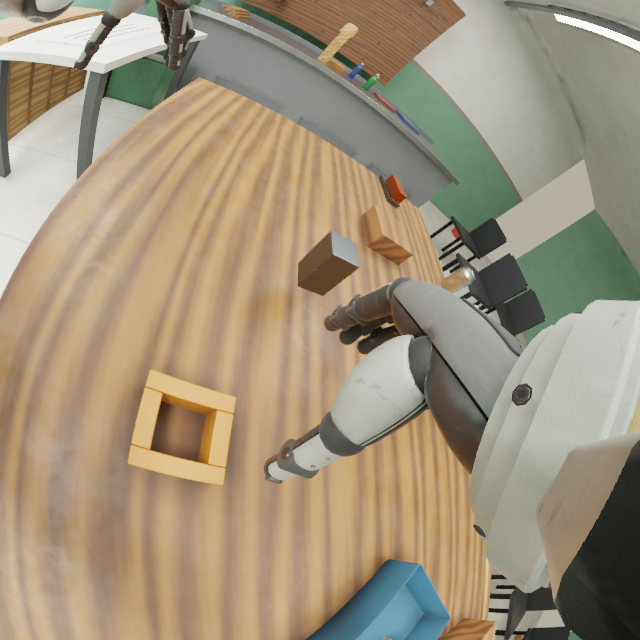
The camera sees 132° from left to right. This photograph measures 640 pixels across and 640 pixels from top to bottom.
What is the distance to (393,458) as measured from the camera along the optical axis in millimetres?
454

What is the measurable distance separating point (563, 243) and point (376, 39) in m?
6.654

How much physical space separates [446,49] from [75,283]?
4.625m

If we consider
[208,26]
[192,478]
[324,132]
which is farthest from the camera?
[324,132]

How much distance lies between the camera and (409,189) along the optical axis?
2716mm

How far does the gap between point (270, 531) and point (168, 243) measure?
1.402 ft

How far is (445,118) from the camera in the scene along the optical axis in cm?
321.2

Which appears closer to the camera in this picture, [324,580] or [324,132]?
[324,580]

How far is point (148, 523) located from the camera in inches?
7.93

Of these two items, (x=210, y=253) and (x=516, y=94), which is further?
(x=516, y=94)

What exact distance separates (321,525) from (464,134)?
201.96 inches

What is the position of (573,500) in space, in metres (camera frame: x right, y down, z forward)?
(0.020, 0.015, 0.012)

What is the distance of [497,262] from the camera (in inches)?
95.08

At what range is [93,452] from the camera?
0.201m

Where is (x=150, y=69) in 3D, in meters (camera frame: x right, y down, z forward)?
(-1.203, -1.777, 1.116)

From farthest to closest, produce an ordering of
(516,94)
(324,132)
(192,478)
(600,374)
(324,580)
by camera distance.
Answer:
(516,94), (324,132), (324,580), (192,478), (600,374)

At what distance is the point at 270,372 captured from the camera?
38.6cm

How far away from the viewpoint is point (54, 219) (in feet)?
0.820

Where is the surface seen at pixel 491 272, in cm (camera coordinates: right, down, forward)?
(177.1, -49.0, 245.7)

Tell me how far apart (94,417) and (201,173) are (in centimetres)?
46.7

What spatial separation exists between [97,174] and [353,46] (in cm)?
363.9

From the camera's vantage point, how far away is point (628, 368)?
0.067ft
